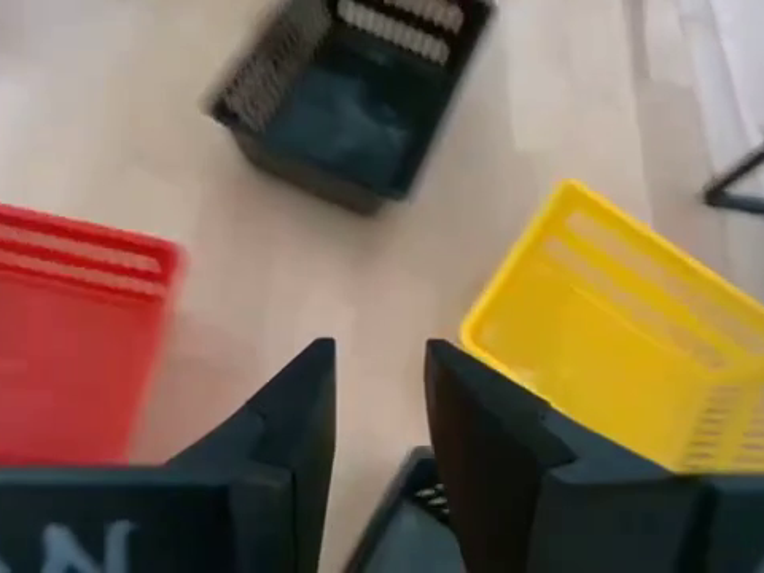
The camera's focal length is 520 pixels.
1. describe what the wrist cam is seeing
The camera looks down at a pale, light wood-like surface with several plastic baskets spread over it: a red one on the left, a yellow one on the right, and dark ones at the top and bottom. The black gripper's two fingers reach in from the bottom edge. The image is fairly blurry.
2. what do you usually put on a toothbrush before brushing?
toothpaste
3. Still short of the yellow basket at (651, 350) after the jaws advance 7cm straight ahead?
yes
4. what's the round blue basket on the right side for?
The basket on the right is yellow and rectangular, not round and blue, and nothing shows what it's for.
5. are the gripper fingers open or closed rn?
open, with a gap between them
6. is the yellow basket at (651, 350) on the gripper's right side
yes
